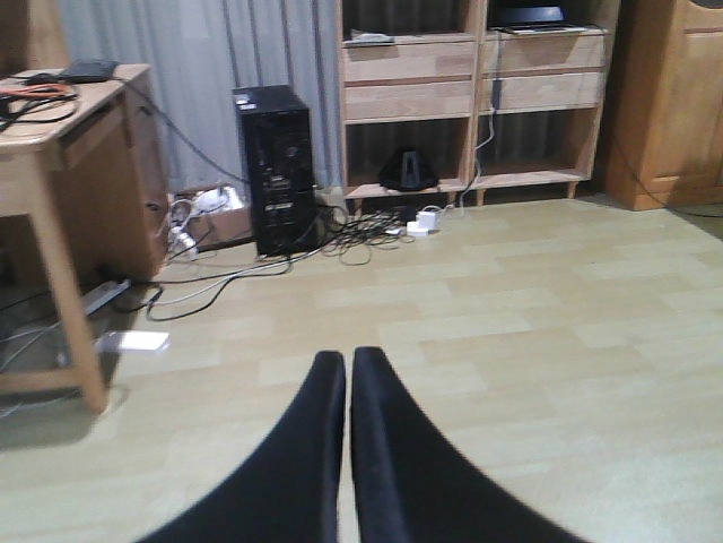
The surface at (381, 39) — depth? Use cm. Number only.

226

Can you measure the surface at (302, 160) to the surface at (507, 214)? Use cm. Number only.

103

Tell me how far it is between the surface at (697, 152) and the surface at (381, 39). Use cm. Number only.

147

